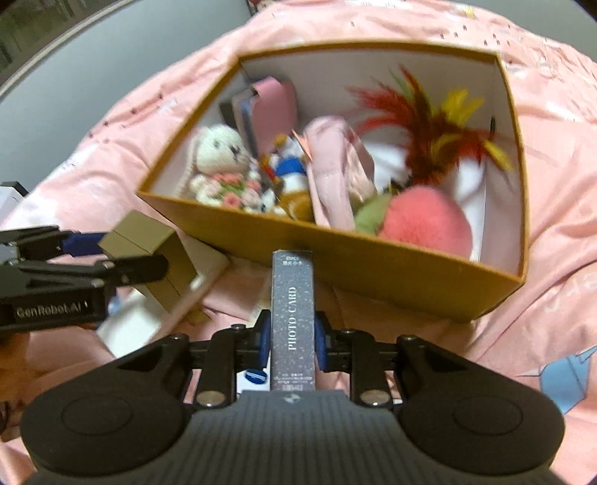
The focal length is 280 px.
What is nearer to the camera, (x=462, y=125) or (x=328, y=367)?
(x=328, y=367)

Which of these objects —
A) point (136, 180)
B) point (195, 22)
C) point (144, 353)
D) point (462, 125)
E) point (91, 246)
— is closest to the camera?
point (144, 353)

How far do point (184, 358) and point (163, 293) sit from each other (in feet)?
0.419

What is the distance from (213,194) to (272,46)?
432 mm

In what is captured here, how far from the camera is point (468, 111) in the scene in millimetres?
143

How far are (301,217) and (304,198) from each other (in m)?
0.016

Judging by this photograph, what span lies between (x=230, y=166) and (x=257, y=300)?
0.132 meters

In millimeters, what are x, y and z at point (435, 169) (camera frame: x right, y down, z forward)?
(116, -68, 202)

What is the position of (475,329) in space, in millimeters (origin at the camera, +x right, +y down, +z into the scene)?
(142, 61, 180)

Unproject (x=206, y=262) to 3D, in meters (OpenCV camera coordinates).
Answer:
(-0.091, 0.011, 0.280)

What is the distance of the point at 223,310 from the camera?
0.886ft

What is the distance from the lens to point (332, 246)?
6.24 inches

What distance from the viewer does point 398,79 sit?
237 mm

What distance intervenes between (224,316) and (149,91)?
568 millimetres

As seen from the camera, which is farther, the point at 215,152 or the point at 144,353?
the point at 215,152

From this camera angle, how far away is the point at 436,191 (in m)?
0.183

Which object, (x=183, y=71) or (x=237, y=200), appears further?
(x=183, y=71)

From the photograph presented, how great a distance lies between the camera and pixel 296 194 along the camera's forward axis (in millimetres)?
229

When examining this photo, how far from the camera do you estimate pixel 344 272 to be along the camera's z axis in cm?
19.5

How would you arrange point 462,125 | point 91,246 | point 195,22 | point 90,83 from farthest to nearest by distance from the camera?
point 195,22, point 90,83, point 91,246, point 462,125

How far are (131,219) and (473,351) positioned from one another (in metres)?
0.271

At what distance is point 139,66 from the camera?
110.8cm

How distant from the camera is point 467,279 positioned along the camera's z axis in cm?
12.4
